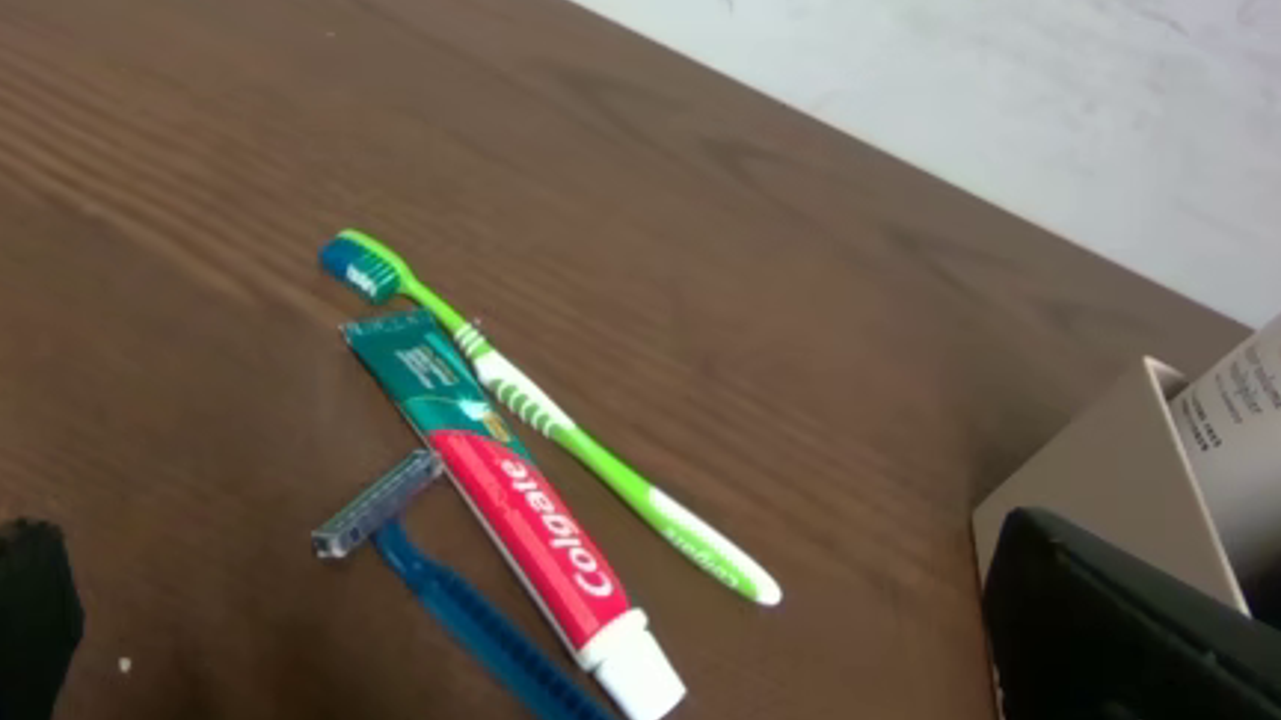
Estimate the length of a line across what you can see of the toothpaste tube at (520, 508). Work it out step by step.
Real size: about 2.1 cm
Edges: (488, 532), (550, 488)
Size in pixels = sqrt((550 - 488)^2 + (532 - 488)^2) = 76 px
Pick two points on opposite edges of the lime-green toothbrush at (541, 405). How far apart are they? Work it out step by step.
Real size: about 18.6 cm
Edges: (334, 240), (781, 596)
Size in pixels = sqrt((781 - 334)^2 + (596 - 240)^2) = 571 px
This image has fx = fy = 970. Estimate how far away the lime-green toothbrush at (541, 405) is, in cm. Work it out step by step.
Distance from the camera = focal length * real size / size in pixels = 970 * 18.6 / 571 = 31.6 cm
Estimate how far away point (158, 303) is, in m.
0.30
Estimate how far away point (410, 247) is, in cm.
36.4
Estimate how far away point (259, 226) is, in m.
0.34
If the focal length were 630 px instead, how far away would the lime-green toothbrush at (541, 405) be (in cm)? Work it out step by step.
Distance from the camera = focal length * real size / size in pixels = 630 * 18.6 / 571 = 20.5 cm
